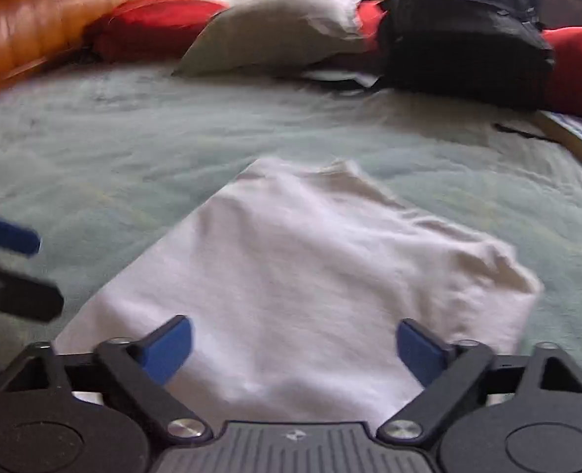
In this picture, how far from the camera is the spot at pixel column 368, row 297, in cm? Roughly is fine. 21 centimetres
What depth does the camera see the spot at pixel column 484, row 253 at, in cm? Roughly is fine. 21 centimetres
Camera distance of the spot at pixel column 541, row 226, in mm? 285 millimetres
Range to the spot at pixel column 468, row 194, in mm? 322 millimetres
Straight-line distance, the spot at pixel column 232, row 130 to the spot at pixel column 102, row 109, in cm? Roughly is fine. 32 centimetres
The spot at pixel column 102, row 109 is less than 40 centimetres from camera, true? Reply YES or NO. NO
